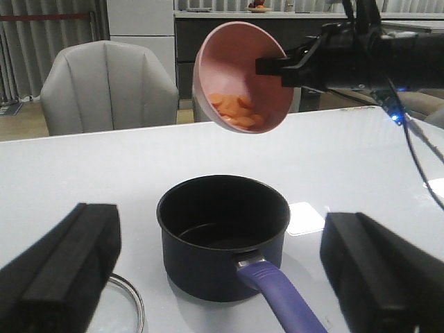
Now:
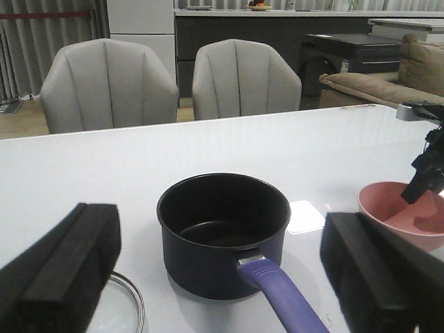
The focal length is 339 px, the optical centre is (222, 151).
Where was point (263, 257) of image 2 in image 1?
[263, 259]
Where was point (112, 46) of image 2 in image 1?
[112, 48]
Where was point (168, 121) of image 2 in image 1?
[168, 123]
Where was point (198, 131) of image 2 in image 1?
[198, 133]
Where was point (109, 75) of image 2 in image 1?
[109, 77]
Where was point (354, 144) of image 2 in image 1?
[353, 146]
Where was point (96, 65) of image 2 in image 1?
[96, 67]
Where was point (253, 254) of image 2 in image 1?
[253, 256]
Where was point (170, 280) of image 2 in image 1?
[170, 282]
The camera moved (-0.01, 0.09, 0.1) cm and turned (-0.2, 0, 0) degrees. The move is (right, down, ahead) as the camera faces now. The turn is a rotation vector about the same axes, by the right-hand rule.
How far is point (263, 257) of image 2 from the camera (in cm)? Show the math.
In image 1: (263, 259)
Lens distortion: small
Without the rotation = (263, 259) rotated by (0.2, 0, 0) degrees = (263, 258)
Disparity in y = 258 − 257 = 1 px, too small to triangulate
Estimated depth ≈ 36.7 cm
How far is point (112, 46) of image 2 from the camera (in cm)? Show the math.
In image 1: (112, 48)
Lens distortion: small
Without the rotation = (112, 48) rotated by (0.2, 0, 0) degrees = (112, 47)
Disparity in y = 47 − 46 = 1 px, too small to triangulate
Estimated depth ≈ 132.5 cm
